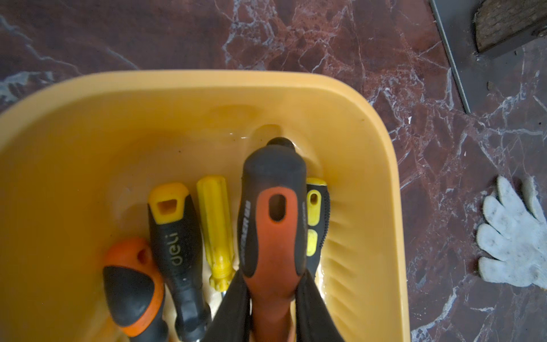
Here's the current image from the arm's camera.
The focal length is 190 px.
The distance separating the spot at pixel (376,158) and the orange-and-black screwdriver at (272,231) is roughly 7 cm.
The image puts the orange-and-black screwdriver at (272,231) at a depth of 7 cm.
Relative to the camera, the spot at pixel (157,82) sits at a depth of 6 cm.
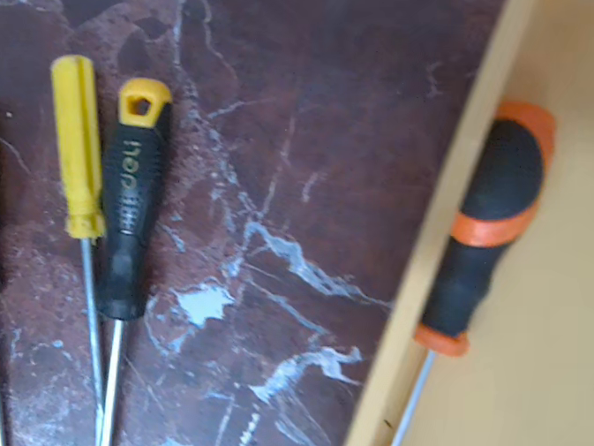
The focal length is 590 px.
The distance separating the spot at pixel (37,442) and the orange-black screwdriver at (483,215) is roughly 19 cm.
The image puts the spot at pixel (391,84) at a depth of 23 cm.
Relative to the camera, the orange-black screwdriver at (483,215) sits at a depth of 21 cm.
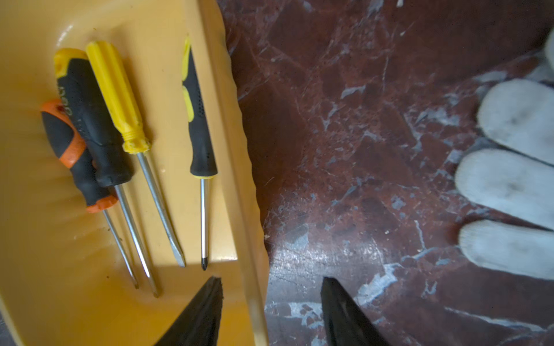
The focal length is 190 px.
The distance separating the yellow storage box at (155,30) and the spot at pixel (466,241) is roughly 24 cm.
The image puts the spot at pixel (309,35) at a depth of 12 cm.
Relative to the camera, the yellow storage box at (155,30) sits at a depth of 14 cm.
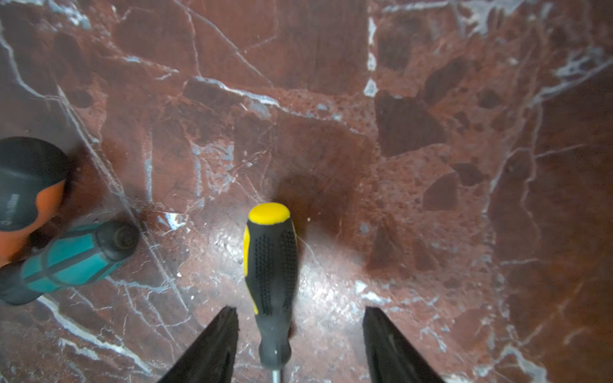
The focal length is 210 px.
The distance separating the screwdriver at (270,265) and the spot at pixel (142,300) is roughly 11 cm.
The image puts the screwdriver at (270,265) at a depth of 9 cm.
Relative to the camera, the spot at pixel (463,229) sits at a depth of 10 cm.
